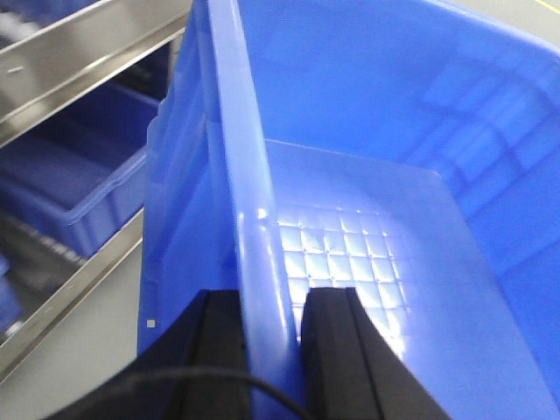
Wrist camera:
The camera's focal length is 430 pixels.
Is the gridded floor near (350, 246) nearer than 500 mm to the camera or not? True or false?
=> true
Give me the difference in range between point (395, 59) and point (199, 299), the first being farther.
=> 216 mm
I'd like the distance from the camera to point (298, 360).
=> 100 mm
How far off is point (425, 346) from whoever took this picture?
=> 330 mm
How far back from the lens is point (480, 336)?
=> 366 mm
